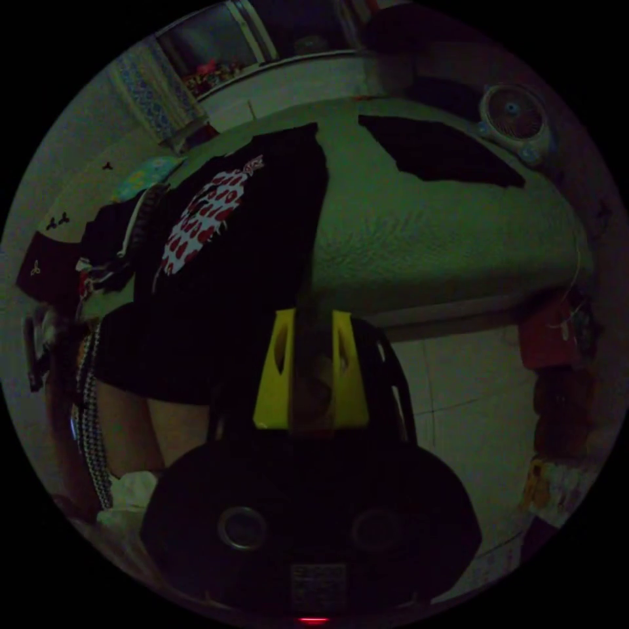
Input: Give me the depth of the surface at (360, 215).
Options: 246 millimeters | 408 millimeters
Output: 246 millimeters
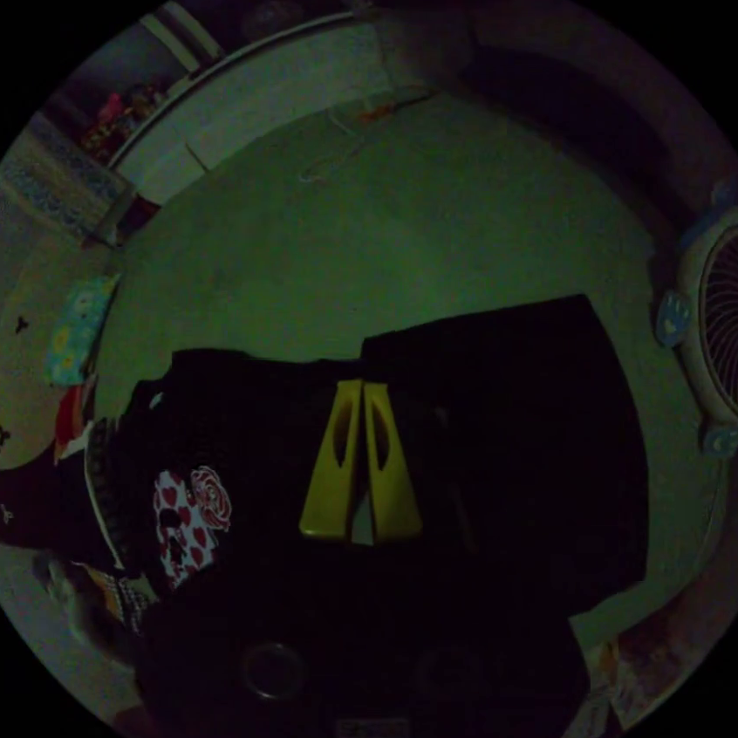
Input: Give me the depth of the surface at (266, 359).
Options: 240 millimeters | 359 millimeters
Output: 359 millimeters
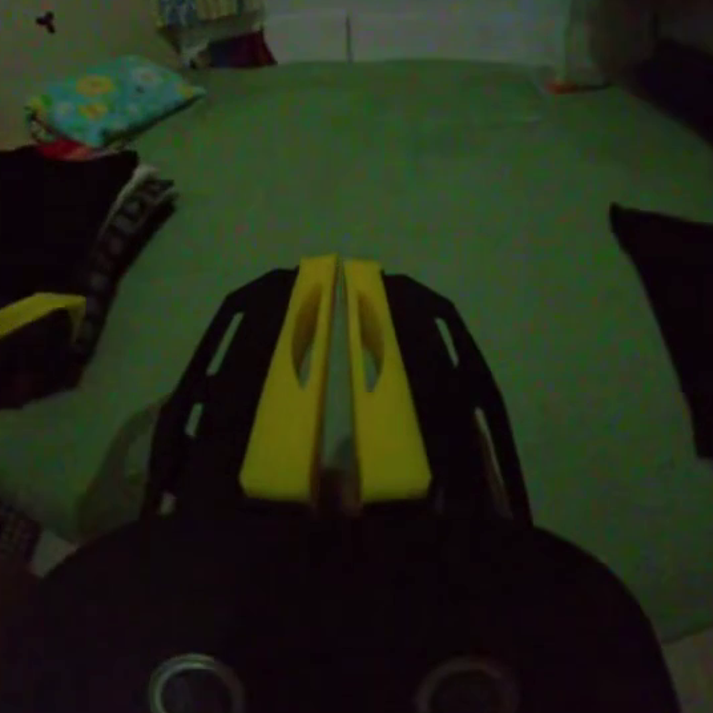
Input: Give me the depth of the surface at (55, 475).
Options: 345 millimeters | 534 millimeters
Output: 345 millimeters
